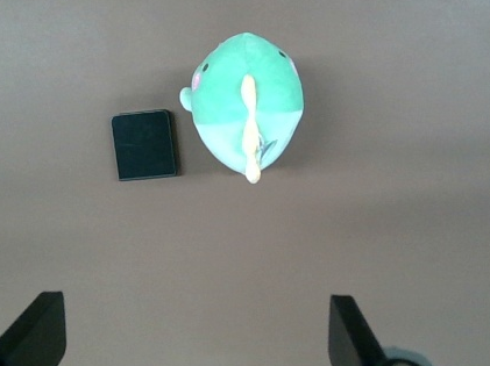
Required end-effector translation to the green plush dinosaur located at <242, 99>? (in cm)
2.3 centimetres right / 7.0 centimetres up / 22.2 centimetres forward

